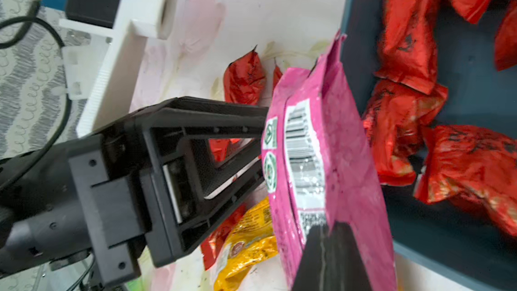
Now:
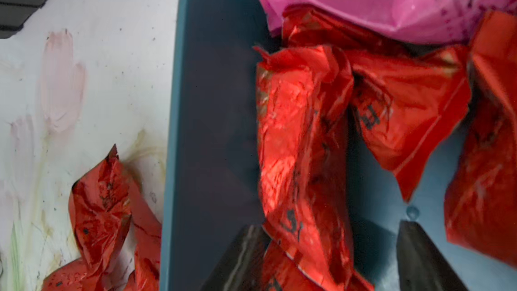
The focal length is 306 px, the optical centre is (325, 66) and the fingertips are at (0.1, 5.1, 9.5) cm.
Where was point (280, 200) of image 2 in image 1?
[398, 38]
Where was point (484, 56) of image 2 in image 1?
out of view
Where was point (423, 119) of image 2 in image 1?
out of view
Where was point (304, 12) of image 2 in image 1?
out of view
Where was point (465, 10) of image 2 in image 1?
out of view
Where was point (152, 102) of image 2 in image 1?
[283, 22]
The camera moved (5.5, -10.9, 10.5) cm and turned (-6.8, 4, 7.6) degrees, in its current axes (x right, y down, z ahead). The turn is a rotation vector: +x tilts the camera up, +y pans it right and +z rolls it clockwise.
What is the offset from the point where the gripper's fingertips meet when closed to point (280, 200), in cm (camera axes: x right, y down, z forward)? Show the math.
Match in image 1: (398, 38)
Lens distortion: small
Corrected for the turn = (398, 38) rotated by (6.8, -4, -7.6) degrees = (370, -7)
Parallax in y = -7 - 200 = -207 px
Pixels from centre = -7 - 66 = -73 px
Depth = (focal length · move down - pixels from centre · move ahead) / parallax = (306 · (-10.9) - (-73) · 10.5) / (-207) = (-3335.4 - (-766.5)) / (-207) = -2568.9 / (-207) = 12.4 cm
Right of the camera ≈ -1.8 cm
Down from the camera ≈ 5.0 cm
From the fingertips = (right, down, depth) - fingertips = (-1.8, 5.0, 12.4) - (0.1, 5.1, 9.5) = (-1.9, -0.1, 2.9) cm
Between the fingers? no
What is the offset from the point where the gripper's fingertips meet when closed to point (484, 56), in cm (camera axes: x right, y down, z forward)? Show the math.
Match in image 1: out of view, so can't triangulate
Depth by eye ≈ 8.7 cm
Right of the camera = (x - centre x) · depth / focal length = (484 - 325) · 8.7 / 306 = 4.5 cm
Down from the camera = (y - centre y) · depth / focal length = (56 - 66) · 8.7 / 306 = -0.3 cm
From the fingertips = (right, down, depth) - fingertips = (4.5, -0.3, 8.7) - (0.1, 5.1, 9.5) = (4.4, -5.4, -0.8) cm
Between the fingers? no
